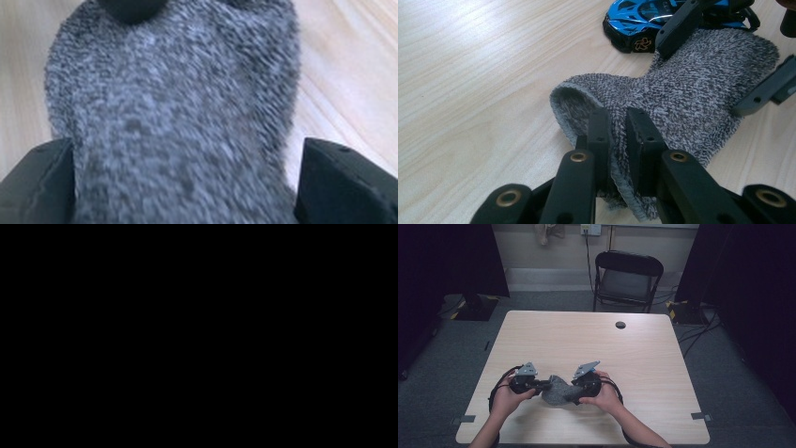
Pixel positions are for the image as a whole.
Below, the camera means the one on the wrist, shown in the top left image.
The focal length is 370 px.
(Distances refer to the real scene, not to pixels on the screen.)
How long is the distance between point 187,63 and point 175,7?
0.029 metres

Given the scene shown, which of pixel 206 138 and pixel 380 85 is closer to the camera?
pixel 206 138

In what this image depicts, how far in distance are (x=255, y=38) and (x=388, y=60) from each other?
0.087m

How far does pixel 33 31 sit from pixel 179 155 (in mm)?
164

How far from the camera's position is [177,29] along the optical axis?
0.105 m

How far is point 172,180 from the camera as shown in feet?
0.240

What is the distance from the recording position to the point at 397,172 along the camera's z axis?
14.3 cm

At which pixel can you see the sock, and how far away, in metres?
(177, 150), 0.078 metres

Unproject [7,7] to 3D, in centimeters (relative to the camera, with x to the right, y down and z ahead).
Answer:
(-11.7, -6.4, 21.8)

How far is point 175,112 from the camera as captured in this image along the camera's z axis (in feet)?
0.281

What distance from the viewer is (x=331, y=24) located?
0.188 meters

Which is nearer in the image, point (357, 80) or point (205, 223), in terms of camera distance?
point (205, 223)

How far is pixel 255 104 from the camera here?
0.107 m

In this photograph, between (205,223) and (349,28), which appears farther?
(349,28)

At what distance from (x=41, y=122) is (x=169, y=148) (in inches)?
4.40

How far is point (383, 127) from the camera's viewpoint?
0.154 meters

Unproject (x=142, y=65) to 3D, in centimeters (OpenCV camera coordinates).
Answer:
(-1.5, -1.2, 9.6)

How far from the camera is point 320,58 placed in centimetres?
17.7
